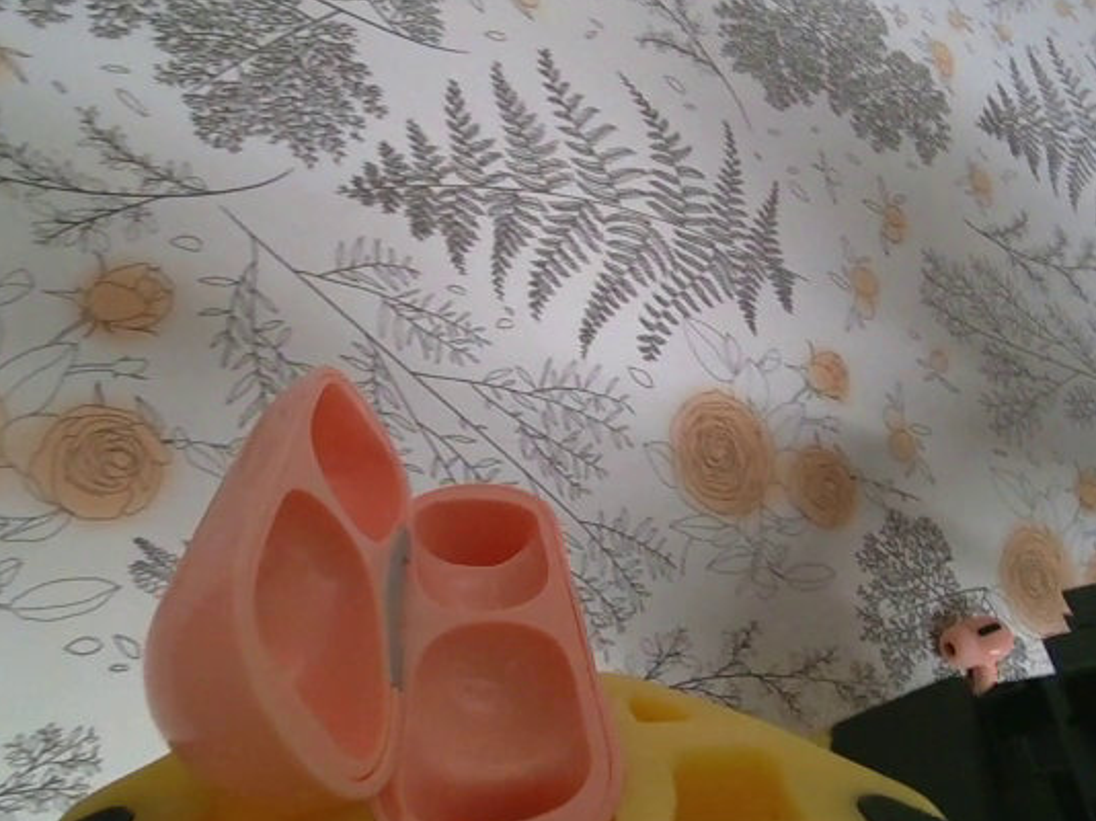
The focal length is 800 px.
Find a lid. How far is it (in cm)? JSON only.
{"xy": [296, 622], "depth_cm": 6.8}
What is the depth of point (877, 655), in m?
0.257
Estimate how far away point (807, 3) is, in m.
0.315
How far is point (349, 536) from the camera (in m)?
0.079
